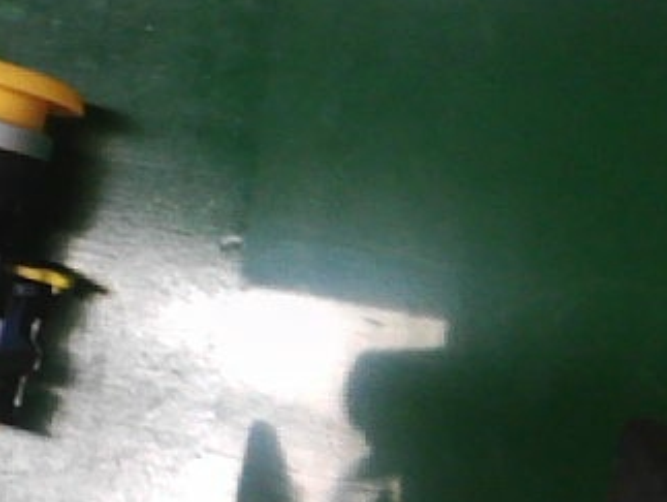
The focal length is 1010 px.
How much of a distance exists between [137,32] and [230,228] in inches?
2.11

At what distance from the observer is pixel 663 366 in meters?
0.220

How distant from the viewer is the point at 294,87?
23.6 cm

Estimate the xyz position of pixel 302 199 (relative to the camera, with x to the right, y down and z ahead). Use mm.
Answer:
(-7, -12, 233)

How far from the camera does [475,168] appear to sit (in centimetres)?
23.0

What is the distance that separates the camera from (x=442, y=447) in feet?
0.730

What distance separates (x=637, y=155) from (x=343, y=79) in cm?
6.7

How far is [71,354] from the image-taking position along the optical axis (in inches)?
9.19

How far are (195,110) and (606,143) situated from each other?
0.093m

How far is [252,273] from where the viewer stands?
23.2 centimetres

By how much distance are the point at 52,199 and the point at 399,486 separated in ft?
0.342

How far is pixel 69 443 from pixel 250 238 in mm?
63

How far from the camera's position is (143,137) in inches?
9.39

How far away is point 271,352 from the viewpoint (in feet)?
0.752

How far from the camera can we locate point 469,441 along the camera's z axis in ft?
0.729

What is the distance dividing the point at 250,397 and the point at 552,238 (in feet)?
0.247

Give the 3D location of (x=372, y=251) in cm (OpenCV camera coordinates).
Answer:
(0.9, 0.0, 23.0)

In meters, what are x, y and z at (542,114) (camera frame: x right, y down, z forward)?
(0.046, -0.030, 0.229)
